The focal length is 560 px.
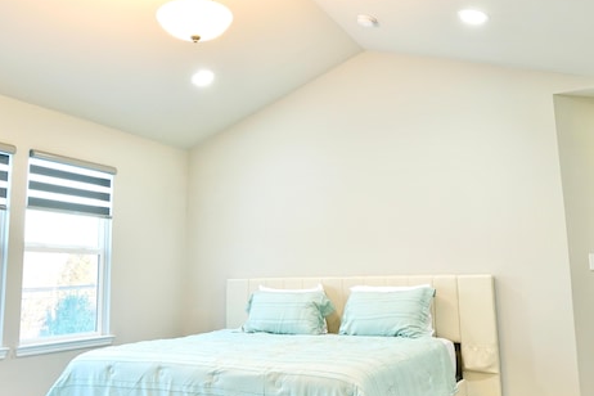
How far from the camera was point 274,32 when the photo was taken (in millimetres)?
4074

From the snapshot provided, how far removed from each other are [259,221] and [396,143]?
1418 millimetres

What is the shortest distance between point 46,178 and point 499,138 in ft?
11.0

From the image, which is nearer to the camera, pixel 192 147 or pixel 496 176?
pixel 496 176

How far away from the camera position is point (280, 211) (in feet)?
16.2

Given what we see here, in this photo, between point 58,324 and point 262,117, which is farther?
point 262,117

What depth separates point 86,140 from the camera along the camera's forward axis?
447 centimetres

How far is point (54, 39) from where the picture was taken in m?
3.48

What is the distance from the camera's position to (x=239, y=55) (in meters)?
4.22

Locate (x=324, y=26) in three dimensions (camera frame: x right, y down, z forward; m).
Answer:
(0.21, -1.30, 4.21)

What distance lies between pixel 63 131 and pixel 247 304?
204 cm

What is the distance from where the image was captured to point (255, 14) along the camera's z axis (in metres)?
3.81

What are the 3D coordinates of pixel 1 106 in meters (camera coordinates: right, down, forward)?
(-2.05, -0.64, 3.83)

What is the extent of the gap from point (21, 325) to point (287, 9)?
2.89 meters

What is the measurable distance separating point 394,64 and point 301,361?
2.76 metres

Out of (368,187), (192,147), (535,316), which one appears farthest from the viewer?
(192,147)

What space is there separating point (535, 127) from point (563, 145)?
8.8 inches

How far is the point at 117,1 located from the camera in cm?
336

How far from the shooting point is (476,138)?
4197mm

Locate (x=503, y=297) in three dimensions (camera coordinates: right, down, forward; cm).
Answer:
(145, 70, 397)

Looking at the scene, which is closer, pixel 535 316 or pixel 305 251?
pixel 535 316

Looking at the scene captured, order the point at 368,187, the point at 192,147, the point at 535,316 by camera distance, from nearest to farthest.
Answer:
the point at 535,316
the point at 368,187
the point at 192,147

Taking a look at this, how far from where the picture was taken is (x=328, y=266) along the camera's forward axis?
4652 mm
